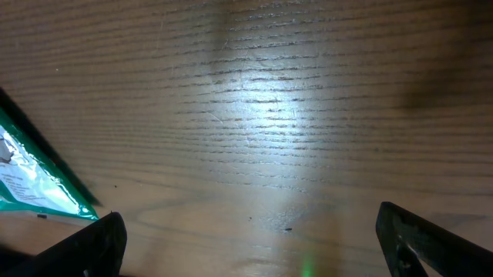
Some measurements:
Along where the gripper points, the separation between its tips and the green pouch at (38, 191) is 92 mm.
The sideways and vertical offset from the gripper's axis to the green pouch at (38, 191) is 167 mm to the left and 52 mm down.
